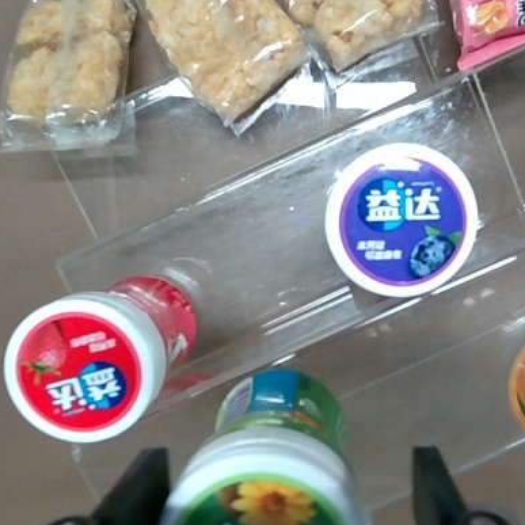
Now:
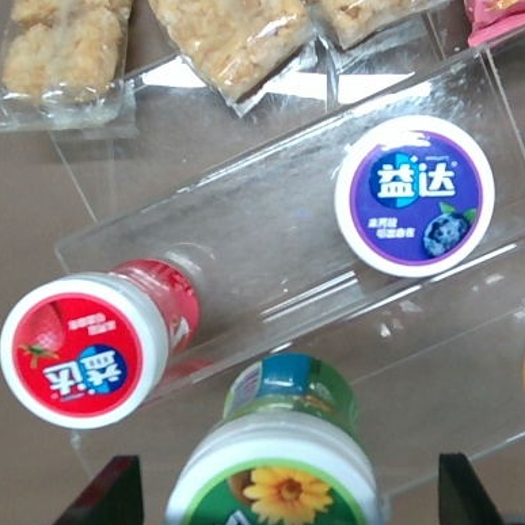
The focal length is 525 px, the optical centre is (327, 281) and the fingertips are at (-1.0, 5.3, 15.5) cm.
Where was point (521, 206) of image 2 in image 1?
[509, 224]
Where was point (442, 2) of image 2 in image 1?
[432, 26]
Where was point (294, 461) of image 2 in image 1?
[280, 475]
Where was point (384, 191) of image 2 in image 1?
[372, 215]
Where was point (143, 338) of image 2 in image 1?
[141, 355]
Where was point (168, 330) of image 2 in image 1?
[166, 346]
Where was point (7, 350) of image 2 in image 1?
[11, 367]
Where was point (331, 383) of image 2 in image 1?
[319, 399]
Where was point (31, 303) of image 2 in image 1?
[35, 322]
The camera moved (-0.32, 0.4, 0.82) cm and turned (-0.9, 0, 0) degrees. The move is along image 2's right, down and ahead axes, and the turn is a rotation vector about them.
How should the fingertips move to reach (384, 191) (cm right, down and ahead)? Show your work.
In image 1: (372, 215)
Lens distortion: small
Without the rotation = (372, 215) rotated by (0.9, 0, 0) degrees = (372, 207)
Shift in y = 207 − 191 = 16 px
Pixels from centre = 207 − 281 = -74 px
Depth = (focal length × move down − pixels from centre × move ahead) / shift = (525 × 0.4 − (-74) × 0.82) / 16 = (210 − (-60.68)) / 16 = 270.68 / 16 = 16.9 cm
Right of the camera = (x − centre x) × depth / focal length = (384 − 327) × 16.9 / 525 = 1.8 cm
Down from the camera = (y − centre y) × depth / focal length = (191 − 281) × 16.9 / 525 = -2.9 cm
Offset = (right, down, depth) − fingertips = (1.8, -2.9, 16.9) − (-1.0, 5.3, 15.5) = (2.8, -8.2, 1.4) cm
Is that point where the fingertips would close? no
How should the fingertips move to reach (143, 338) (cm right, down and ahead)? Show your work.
In image 1: (141, 355)
Lens distortion: small
Without the rotation = (141, 355) rotated by (0.9, 0, 0) degrees = (141, 347)
Shift in y = 347 − 338 = 9 px, too small to triangulate
Depth ≈ 18.1 cm
Right of the camera = (x − centre x) × depth / focal length = (143 − 327) × 18.1 / 525 = -6.3 cm
Down from the camera = (y − centre y) × depth / focal length = (338 − 281) × 18.1 / 525 = 2.0 cm
Offset = (right, down, depth) − fingertips = (-6.3, 2.0, 18.1) − (-1.0, 5.3, 15.5) = (-5.3, -3.3, 2.6) cm
Is that point where the fingertips would close? no
